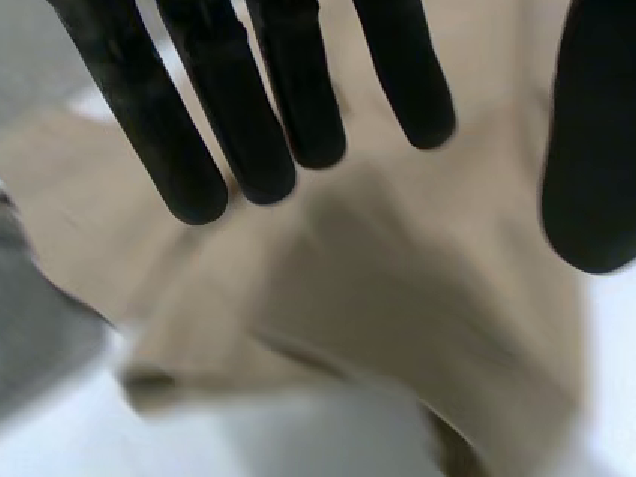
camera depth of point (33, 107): 0.73 m
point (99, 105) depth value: 0.70 m
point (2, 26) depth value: 0.67 m
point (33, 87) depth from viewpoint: 0.72 m
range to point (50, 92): 0.73 m
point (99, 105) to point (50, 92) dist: 0.08 m
